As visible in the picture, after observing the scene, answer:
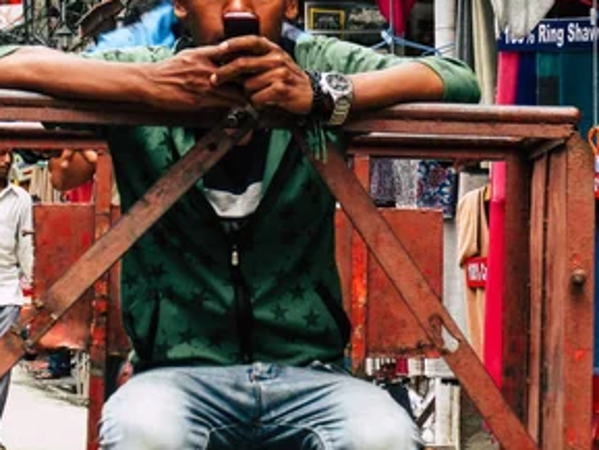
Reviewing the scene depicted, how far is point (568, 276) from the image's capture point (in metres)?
2.88

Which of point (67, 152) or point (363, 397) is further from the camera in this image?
point (67, 152)

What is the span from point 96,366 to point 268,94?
55.7 inches

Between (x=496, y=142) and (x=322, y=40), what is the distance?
0.39 meters

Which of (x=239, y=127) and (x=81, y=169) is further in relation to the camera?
(x=81, y=169)

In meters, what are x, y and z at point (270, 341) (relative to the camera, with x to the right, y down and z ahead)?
(-0.05, 0.21, 3.07)

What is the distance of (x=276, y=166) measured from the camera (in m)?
3.11

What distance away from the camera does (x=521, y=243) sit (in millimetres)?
3328

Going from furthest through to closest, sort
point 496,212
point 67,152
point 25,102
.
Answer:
1. point 496,212
2. point 67,152
3. point 25,102

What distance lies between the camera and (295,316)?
3084mm

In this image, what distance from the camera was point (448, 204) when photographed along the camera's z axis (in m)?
10.1

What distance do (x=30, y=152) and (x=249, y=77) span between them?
3.99 ft

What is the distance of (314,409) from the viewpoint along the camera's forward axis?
293 cm

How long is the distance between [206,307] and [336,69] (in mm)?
496

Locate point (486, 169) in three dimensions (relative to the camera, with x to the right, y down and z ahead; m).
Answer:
(0.99, -0.30, 9.30)

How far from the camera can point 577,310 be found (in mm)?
2881

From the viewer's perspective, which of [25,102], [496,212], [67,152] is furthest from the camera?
[496,212]

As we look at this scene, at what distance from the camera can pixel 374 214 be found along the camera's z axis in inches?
111

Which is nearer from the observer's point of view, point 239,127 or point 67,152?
point 239,127

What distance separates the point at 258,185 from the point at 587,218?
597mm

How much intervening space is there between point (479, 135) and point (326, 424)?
560 mm

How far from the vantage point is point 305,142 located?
2.78m

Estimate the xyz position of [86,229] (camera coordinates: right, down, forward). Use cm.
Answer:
(-50, 1, 405)
